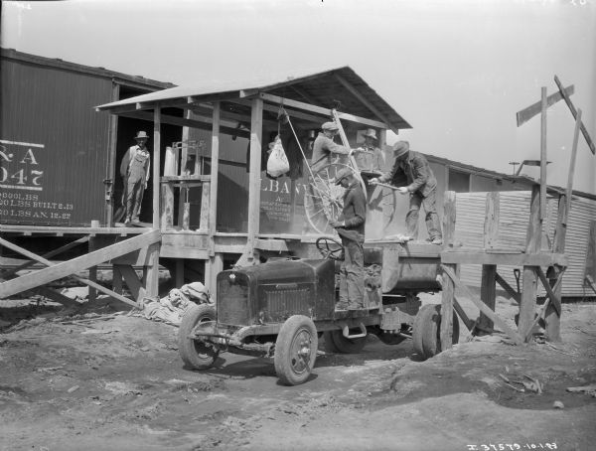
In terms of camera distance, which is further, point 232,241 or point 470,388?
point 232,241

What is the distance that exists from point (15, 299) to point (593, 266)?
1575 centimetres

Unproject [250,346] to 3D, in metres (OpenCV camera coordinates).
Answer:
(-0.55, 1.40, 7.64)

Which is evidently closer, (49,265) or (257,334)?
(257,334)

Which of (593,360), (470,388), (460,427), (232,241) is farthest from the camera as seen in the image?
(232,241)

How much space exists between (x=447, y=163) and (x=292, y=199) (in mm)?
9251

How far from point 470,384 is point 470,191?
60.6 feet

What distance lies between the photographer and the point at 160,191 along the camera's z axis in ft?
42.8

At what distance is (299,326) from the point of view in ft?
24.8

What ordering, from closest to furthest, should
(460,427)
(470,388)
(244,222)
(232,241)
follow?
(460,427) → (470,388) → (232,241) → (244,222)

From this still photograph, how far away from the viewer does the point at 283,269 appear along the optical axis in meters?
8.20

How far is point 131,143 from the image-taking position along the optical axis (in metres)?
18.3

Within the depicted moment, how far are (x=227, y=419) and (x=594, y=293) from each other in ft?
54.9

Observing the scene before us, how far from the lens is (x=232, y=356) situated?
9867 millimetres

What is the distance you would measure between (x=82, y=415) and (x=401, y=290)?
5.29 meters

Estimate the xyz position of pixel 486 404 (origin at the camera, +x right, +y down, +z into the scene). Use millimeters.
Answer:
(1766, 1682, 6195)

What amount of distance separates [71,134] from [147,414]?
8.99 m

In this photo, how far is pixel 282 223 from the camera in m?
15.9

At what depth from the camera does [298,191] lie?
16.3 meters

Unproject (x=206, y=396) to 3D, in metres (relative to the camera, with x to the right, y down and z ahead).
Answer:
(-1.00, 1.86, 7.18)

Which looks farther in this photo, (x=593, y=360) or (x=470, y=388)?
(x=593, y=360)

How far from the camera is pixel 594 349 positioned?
876cm

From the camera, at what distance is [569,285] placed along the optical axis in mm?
19125
